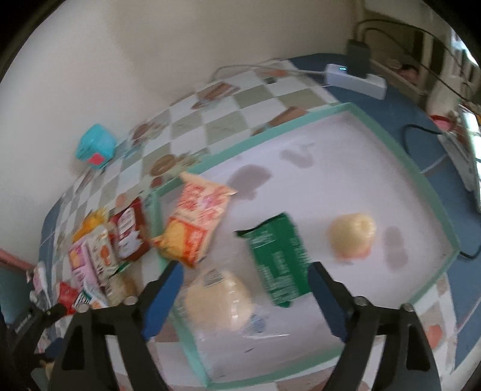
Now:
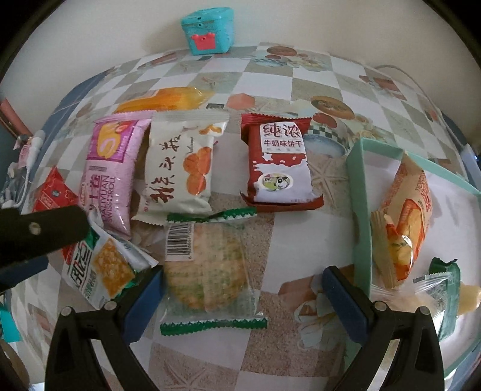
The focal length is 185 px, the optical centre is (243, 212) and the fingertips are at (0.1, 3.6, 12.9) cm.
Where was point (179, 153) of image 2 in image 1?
[98, 251]
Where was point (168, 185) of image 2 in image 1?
[101, 266]
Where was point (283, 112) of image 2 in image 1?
[137, 195]
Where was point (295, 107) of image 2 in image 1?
[142, 185]
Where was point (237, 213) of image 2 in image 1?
[122, 267]
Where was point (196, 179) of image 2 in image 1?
[106, 260]
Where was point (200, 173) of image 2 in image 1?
[106, 256]
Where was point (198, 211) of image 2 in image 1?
[114, 272]
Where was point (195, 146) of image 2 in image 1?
[100, 246]
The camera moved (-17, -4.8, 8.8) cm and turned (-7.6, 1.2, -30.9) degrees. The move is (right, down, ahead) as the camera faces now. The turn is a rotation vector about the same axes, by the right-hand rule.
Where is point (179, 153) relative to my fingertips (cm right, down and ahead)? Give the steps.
Match in image 1: (98, 251)
Lens distortion: too large to triangulate
Depth by eye ≈ 11.3 cm
Right of the camera ≈ -4.3 cm
Down from the camera ≈ -3.9 cm
Offset = (right, down, depth) − fingertips = (-4.3, -3.9, 11.3) − (0.1, 3.6, 12.9) = (-4.4, -7.5, -1.6) cm
Would the fingertips close on that exact spot? no
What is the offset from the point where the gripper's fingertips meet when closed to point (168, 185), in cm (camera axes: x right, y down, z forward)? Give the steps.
Match in image 1: (101, 266)
Lens distortion: too large to triangulate
Depth by eye ≈ 11.3 cm
Right of the camera ≈ -4.9 cm
Down from the camera ≈ -1.7 cm
Offset = (right, down, depth) − fingertips = (-4.9, -1.7, 11.3) − (0.1, 3.6, 12.9) = (-5.0, -5.3, -1.6) cm
Would the fingertips close on that exact spot? no
